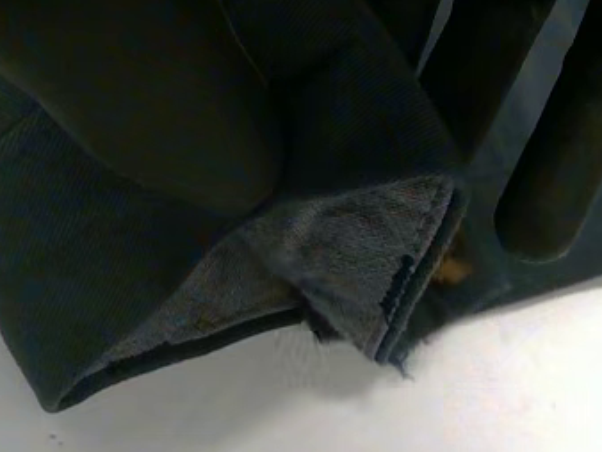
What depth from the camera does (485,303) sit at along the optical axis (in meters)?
0.185

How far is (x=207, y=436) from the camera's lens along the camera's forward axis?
0.143m

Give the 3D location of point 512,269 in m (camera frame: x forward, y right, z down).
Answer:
(0.193, 0.059, 0.012)

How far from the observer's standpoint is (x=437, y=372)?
0.561ft

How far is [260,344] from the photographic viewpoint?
0.156 metres

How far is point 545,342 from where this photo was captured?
0.628ft

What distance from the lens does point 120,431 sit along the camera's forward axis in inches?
5.47

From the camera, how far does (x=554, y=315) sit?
0.197 metres

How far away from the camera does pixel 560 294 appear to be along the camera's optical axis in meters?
0.202

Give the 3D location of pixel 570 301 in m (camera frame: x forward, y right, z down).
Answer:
(0.203, 0.079, 0.022)

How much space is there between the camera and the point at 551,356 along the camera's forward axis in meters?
0.190
